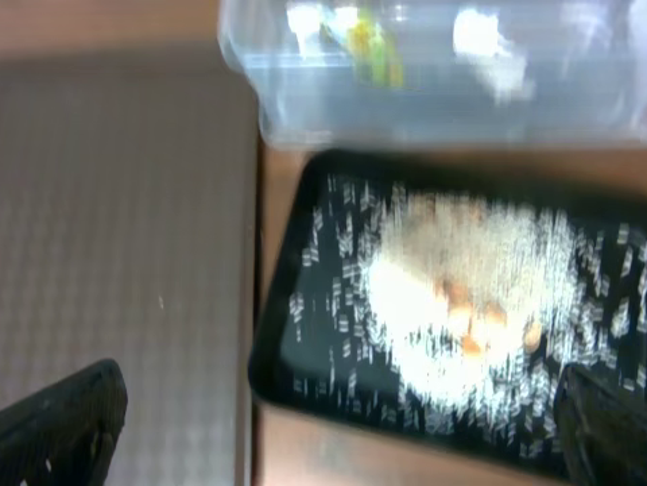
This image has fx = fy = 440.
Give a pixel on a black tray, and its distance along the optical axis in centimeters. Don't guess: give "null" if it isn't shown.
(298, 324), 32 cm
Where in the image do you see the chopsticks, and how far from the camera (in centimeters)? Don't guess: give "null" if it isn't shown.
null
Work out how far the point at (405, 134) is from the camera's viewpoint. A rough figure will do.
Maybe 35 cm.
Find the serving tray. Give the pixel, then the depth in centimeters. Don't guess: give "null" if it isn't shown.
(82, 231), 36 cm
